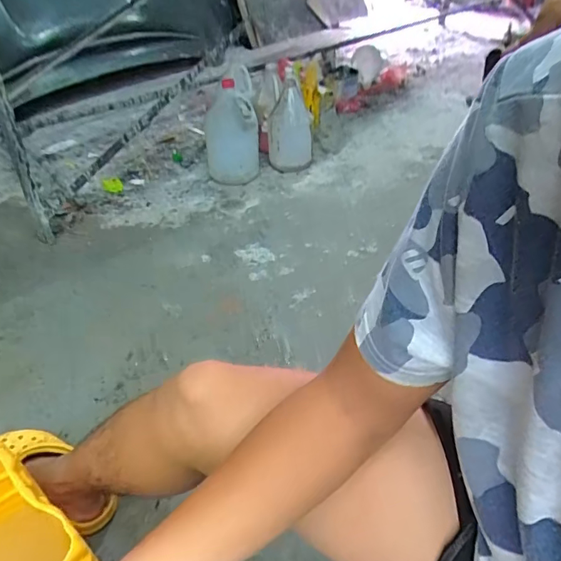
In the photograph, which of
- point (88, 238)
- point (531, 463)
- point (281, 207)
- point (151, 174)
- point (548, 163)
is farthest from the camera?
point (151, 174)

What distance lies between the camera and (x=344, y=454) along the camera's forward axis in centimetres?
35.7

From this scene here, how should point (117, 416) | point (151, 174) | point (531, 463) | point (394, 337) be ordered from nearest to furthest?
point (531, 463), point (394, 337), point (117, 416), point (151, 174)

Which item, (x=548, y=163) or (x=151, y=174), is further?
(x=151, y=174)

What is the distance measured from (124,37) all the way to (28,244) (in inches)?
38.84

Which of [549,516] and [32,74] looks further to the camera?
[32,74]

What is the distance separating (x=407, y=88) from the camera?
216.1cm

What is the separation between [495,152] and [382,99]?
200.4cm

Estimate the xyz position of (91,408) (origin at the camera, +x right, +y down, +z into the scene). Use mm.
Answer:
(-352, 238, 862)

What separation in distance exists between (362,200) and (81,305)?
868 mm

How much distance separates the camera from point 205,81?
1.745 m

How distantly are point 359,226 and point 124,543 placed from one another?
0.939 m

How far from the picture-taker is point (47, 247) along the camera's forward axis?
1.222m

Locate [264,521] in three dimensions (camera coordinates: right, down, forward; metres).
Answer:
(-0.012, 0.181, 0.349)

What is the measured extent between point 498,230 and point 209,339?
817 millimetres

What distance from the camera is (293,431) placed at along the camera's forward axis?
0.357 m

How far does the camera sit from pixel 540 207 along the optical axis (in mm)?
218

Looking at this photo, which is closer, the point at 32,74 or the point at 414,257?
the point at 414,257

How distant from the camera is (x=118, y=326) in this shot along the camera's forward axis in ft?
3.289

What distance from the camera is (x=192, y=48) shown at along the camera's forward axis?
211.8 centimetres

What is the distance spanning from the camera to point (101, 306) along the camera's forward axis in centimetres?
106.5

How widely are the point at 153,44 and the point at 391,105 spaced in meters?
1.044

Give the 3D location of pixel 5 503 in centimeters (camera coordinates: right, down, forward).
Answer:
(-37.1, 30.0, 62.4)
